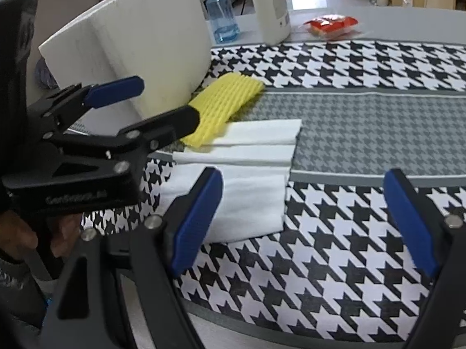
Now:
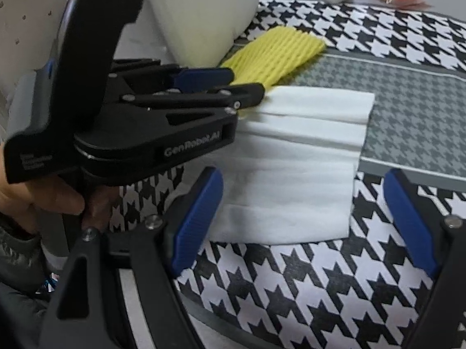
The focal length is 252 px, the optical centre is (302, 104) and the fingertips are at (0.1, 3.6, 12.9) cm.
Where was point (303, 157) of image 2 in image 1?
[247, 176]
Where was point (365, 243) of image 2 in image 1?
[298, 234]
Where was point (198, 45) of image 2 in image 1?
[159, 104]
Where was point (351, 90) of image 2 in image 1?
[283, 119]
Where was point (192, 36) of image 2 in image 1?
[153, 98]
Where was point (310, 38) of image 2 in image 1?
[250, 80]
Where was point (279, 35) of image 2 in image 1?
[225, 80]
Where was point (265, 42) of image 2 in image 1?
[215, 88]
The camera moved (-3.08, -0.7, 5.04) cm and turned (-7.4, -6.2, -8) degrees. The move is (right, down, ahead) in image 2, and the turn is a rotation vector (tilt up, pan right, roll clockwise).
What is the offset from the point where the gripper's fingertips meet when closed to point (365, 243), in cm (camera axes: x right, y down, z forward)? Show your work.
Match in image 1: (298, 234)
Lens distortion: too large to triangulate
Depth ~ 12.1 cm
Right of the camera ~ 3.5 cm
Down from the camera ~ 7.7 cm
Offset = (right, down, depth) - fingertips = (3.5, 7.7, 12.1) - (0.1, 3.6, 12.9) = (3.4, 4.1, -0.8) cm
If I closed now, would that point be between the fingertips? no
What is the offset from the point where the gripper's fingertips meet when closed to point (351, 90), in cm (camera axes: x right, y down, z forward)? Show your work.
Match in image 1: (283, 119)
Lens distortion: small
With the camera's turn undone = (283, 119) rotated by (7.4, 6.2, 8) degrees = (311, 86)
Disparity in x = 311 - 351 = -40 px
Pixels from centre = 311 - 302 = 9 px
Depth = (focal length * move right - pixels from centre * move ahead) / disparity = (252 * (-3.08) - 9 * 5.04) / (-40) = (-776.16 - 45.36) / (-40) = -821.52 / (-40) = 20.5 cm
Right of the camera = (x - centre x) * depth / focal length = (351 - 302) * 20.5 / 252 = 4.0 cm
Down from the camera = (y - centre y) * depth / focal length = (90 - 104) * 20.5 / 252 = -1.1 cm
Offset = (right, down, depth) - fingertips = (4.0, -1.1, 20.5) - (0.1, 3.6, 12.9) = (3.9, -4.7, 7.6) cm
If I closed now, would that point be between the fingertips? no
